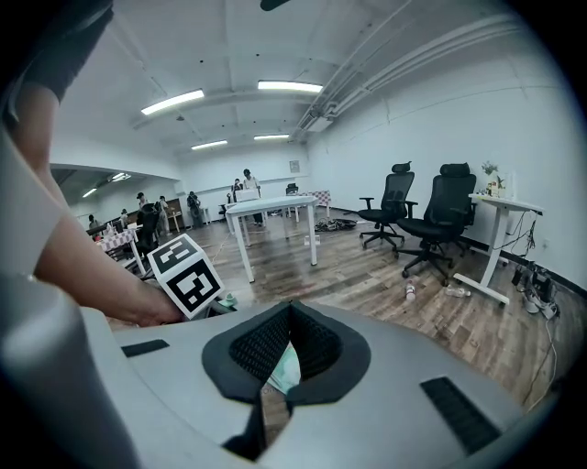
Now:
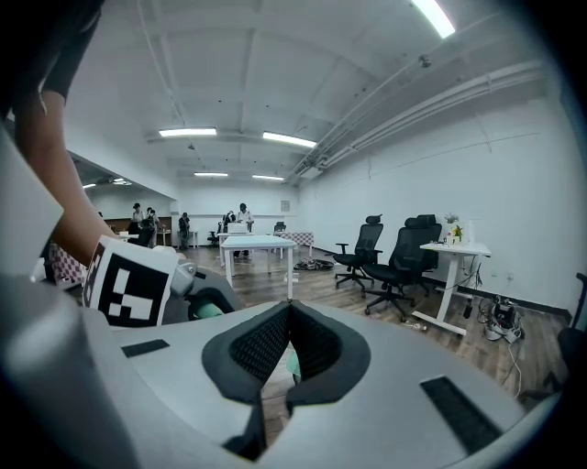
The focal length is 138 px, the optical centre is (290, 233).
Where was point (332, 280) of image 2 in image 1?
[358, 240]
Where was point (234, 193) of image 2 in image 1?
[238, 161]
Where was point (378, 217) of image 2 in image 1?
[406, 165]
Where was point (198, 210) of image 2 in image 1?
[204, 185]
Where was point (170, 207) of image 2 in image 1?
[175, 189]
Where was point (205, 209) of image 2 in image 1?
[211, 183]
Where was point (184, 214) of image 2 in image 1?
[191, 193]
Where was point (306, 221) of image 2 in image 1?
[320, 179]
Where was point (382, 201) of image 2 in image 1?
[407, 148]
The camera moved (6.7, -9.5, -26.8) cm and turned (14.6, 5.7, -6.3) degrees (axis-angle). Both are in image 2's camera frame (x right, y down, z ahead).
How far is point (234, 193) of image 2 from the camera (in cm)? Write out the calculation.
Same point in image 1: (238, 161)
Lens distortion: too large to triangulate
Depth by eye: about 582.0 cm
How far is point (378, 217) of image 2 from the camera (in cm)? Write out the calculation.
Same point in image 1: (406, 165)
Lens distortion: too large to triangulate
Depth by eye: about 206.5 cm
